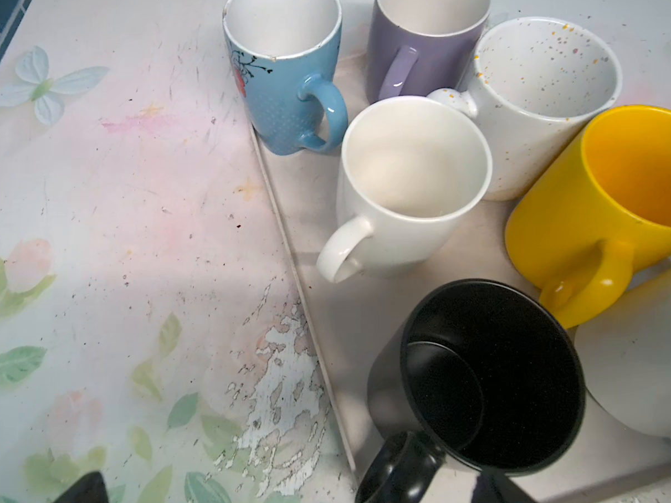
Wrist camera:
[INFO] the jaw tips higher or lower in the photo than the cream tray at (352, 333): lower
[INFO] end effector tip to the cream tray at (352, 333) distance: 19 centimeters
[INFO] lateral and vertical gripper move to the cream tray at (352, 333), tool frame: right: 5 centimeters, down: 8 centimeters
